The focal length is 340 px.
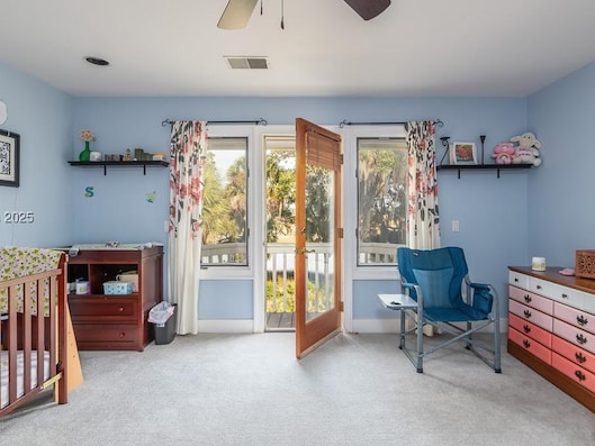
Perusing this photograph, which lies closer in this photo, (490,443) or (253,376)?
(490,443)

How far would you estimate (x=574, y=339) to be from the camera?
233 centimetres

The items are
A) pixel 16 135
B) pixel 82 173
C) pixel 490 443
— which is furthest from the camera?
pixel 82 173

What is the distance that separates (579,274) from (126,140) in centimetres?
439

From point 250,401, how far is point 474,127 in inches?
135

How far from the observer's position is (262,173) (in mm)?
3637

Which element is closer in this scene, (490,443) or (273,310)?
(490,443)

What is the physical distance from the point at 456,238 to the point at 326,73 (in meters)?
2.21

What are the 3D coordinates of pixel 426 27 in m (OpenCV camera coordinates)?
(0.88, -1.33, 2.25)

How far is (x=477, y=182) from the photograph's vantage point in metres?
3.61

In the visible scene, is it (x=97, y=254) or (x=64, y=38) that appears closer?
(x=64, y=38)

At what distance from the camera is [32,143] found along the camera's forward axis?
125 inches

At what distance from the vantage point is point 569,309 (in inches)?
93.1

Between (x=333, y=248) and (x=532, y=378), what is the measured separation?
6.52 ft

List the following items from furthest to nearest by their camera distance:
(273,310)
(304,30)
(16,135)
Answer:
1. (273,310)
2. (16,135)
3. (304,30)

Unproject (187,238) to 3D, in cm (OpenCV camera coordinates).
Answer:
(-115, 16, 355)

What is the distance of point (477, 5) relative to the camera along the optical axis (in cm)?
201

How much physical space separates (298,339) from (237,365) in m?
0.56

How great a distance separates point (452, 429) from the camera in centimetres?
200

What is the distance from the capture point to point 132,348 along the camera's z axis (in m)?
3.23

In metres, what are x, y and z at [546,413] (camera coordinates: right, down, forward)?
(1.61, 1.23, 2.15)

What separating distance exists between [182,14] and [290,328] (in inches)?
121

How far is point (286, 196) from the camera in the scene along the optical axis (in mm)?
4127
